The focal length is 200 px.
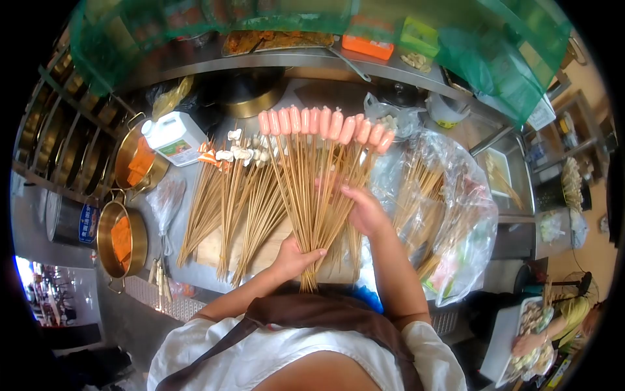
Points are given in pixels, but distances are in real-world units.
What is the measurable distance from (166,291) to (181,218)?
0.844 ft

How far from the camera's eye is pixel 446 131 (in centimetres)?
70.8

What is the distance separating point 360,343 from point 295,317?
3.70 inches

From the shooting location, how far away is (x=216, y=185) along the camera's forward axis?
515 mm

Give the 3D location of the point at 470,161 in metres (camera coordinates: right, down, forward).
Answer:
(0.537, -0.122, 0.545)

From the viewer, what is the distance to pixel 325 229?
15.39 inches

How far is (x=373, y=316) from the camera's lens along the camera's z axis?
248 mm

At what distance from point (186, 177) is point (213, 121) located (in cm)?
21.4

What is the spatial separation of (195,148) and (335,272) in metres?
0.553

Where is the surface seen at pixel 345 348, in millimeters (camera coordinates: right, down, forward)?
(34, 180, 187)

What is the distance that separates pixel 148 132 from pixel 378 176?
2.279 feet

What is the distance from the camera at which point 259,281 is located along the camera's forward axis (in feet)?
1.166

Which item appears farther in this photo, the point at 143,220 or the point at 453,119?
the point at 453,119

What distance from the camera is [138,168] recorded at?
519 millimetres

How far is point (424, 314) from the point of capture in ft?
0.979

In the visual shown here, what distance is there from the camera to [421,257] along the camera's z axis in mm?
528

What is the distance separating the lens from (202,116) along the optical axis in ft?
1.756

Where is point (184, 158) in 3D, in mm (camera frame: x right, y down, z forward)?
(-425, -124, 539)

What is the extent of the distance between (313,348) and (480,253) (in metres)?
0.509
